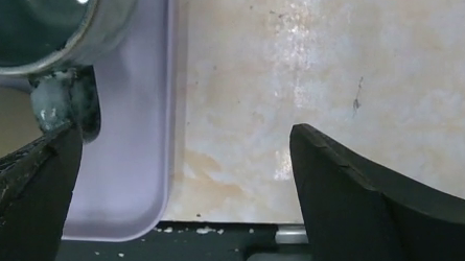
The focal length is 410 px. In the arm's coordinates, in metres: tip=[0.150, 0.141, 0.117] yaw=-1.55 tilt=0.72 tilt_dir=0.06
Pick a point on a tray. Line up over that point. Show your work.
Tray: at (120, 193)
Going straight down, the gripper lands at: (193, 85)
Gap right in the image ≈ -0.047 m
Gap up in the image ≈ -0.072 m
Image right, in the arm's axes = (cos(yaw), sin(yaw)) = (cos(-1.55), sin(-1.55)) = (0.021, -1.000)
Image up, in the arm's axes = (-sin(yaw), cos(yaw)) = (1.000, 0.021)
Move = gap right * image right + gap up * image up = -0.047 * (0.021, -1.000) + (-0.072) * (1.000, 0.021) = (-0.073, 0.045) m
Goal = tip + move = (0.150, 0.141) + (-0.073, 0.045) = (0.077, 0.186) m
Distance to move = sqrt((-0.073)^2 + 0.045^2) = 0.086 m
Lined up before the move (within 0.02 m)? 0.086 >= 0.02, so no
